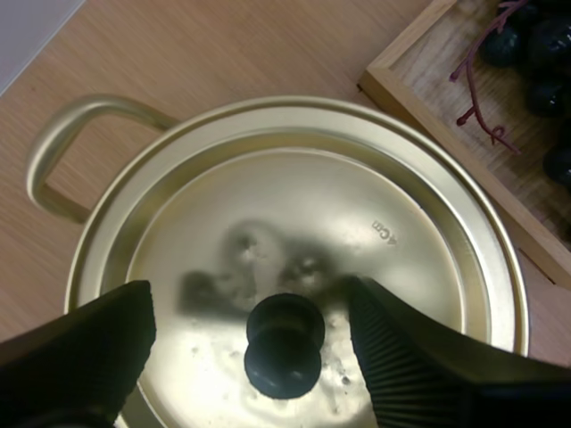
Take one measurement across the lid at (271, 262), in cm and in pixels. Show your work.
Actual size: about 16.2 cm
Edge pixels: (74, 262), (517, 262)
Size in pixels = 517 - 74 = 443 px
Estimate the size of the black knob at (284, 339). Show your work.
Actual size: about 3.5 cm
Edge pixels: (281, 399), (287, 294)
Size in pixels = sqrt((287 - 281)^2 + (399 - 294)^2) = 105 px
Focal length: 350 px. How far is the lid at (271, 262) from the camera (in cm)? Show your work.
Depth = focal length * actual size / size in pixels = 350 * 16.2 / 443 = 12.8 cm
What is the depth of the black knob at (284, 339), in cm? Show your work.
Depth = focal length * actual size / size in pixels = 350 * 3.5 / 105 = 11.7 cm
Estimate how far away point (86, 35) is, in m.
0.204
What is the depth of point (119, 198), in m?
0.129
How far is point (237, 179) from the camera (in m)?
0.132
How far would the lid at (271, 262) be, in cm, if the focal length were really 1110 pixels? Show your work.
Depth = focal length * actual size / size in pixels = 1110 * 16.2 / 443 = 40.6 cm
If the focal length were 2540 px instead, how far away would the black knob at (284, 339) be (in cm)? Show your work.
Depth = focal length * actual size / size in pixels = 2540 * 3.5 / 105 = 84.7 cm
